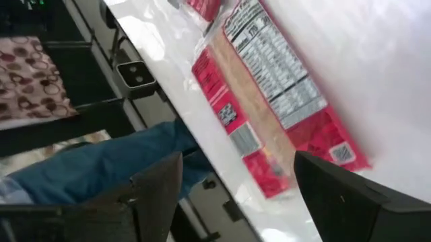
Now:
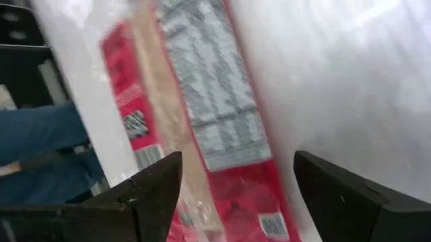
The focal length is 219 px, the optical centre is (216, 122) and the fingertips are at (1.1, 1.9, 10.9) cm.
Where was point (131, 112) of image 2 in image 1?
[223, 107]
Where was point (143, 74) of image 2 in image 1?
[226, 78]
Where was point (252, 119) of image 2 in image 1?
[307, 83]
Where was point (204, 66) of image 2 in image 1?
[267, 60]
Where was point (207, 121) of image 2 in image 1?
[277, 94]
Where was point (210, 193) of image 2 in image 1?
[291, 144]
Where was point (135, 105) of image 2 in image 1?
[224, 101]
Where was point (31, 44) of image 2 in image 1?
[146, 83]
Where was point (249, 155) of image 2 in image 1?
[311, 108]
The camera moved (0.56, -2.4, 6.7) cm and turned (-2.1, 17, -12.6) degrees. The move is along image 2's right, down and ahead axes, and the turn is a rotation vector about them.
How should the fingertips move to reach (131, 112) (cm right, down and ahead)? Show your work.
Match in image 1: (223, 107)
Lens distortion: small
With the camera's turn undone = (223, 107) rotated by (2.1, -17, 12.6) degrees = (161, 93)
Shift in x = 161 - 131 = 30 px
Pixels from centre = 161 - 216 = -55 px
Depth = (focal length · move right - pixels from centre · move ahead) / shift = (219 · 0.56 - (-55) · 6.7) / 30 = (122.64 - (-368.5)) / 30 = 491.14 / 30 = 16.4 cm
Right of the camera = (x - centre x) · depth / focal length = (131 - 216) · 16.4 / 219 = -6.4 cm
Down from the camera = (y - centre y) · depth / focal length = (112 - 122) · 16.4 / 219 = -0.7 cm
From the fingertips = (right, down, depth) - fingertips = (-6.4, -0.7, 16.4) - (1.1, 1.9, 10.9) = (-7.5, -2.6, 5.5) cm
Between the fingers? no
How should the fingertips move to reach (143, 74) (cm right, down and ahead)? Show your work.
Match in image 1: (226, 78)
Lens distortion: small
With the camera's turn undone = (226, 78) rotated by (2.1, -17, 12.6) degrees = (171, 64)
Shift in x = 171 - 143 = 28 px
Pixels from centre = 171 - 216 = -45 px
Depth = (focal length · move right - pixels from centre · move ahead) / shift = (219 · 0.56 - (-45) · 6.7) / 28 = (122.64 - (-301.5)) / 28 = 424.14 / 28 = 15.1 cm
Right of the camera = (x - centre x) · depth / focal length = (143 - 216) · 15.1 / 219 = -5.0 cm
Down from the camera = (y - centre y) · depth / focal length = (74 - 122) · 15.1 / 219 = -3.3 cm
From the fingertips = (right, down, depth) - fingertips = (-5.0, -3.3, 15.1) - (1.1, 1.9, 10.9) = (-6.1, -5.2, 4.2) cm
Between the fingers? no
